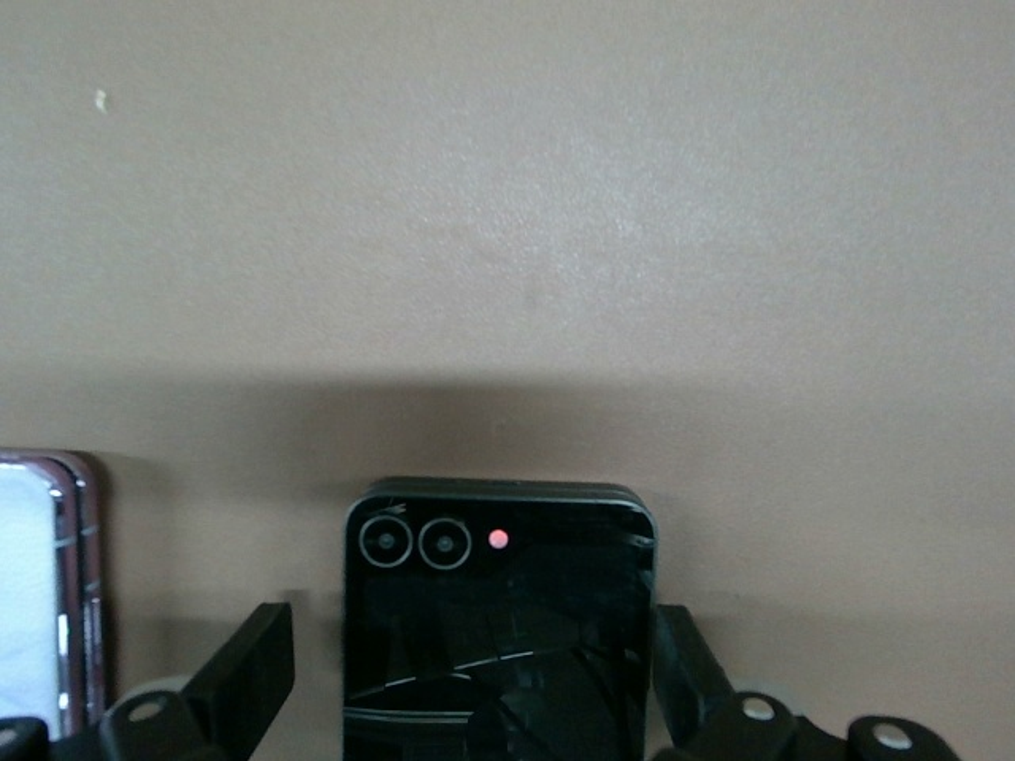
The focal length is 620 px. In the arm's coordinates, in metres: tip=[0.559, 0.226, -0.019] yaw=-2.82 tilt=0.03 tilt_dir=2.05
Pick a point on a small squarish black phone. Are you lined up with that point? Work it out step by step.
Small squarish black phone: pixel (500, 619)
Going straight down, the gripper lands at: (473, 619)
Error right in the image: about 0.007 m
Error up in the image: about 0.012 m
Image right, in the arm's axes = (cos(yaw), sin(yaw)) = (cos(-2.82), sin(-2.82)) = (-0.949, -0.316)
Image up, in the arm's axes = (-sin(yaw), cos(yaw)) = (0.316, -0.949)
Move = error right * image right + error up * image up = 0.007 * (-0.949, -0.316) + 0.012 * (0.316, -0.949) = (-0.003, -0.014) m
Goal = tip + move = (0.559, 0.226) + (-0.003, -0.014) = (0.556, 0.212) m
Length of the move = sqrt((-0.003)^2 + (-0.014)^2) = 0.014 m
Lined up (within 0.02 m)? 0.014 < 0.02, so yes
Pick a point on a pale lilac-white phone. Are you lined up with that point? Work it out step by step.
Pale lilac-white phone: pixel (40, 587)
Going straight down, the gripper lands at: (473, 619)
Error right in the image: about -0.093 m
Error up in the image: about 0.024 m
Image right, in the arm's axes = (cos(yaw), sin(yaw)) = (cos(-2.82), sin(-2.82)) = (-0.949, -0.316)
Image up, in the arm's axes = (-sin(yaw), cos(yaw)) = (0.316, -0.949)
Move = error right * image right + error up * image up = -0.093 * (-0.949, -0.316) + 0.024 * (0.316, -0.949) = (0.096, 0.007) m
Goal = tip + move = (0.559, 0.226) + (0.096, 0.007) = (0.655, 0.233) m
Length of the move = sqrt(0.096^2 + 0.007^2) = 0.096 m
Lined up (within 0.02 m)? 0.096 >= 0.02, so no
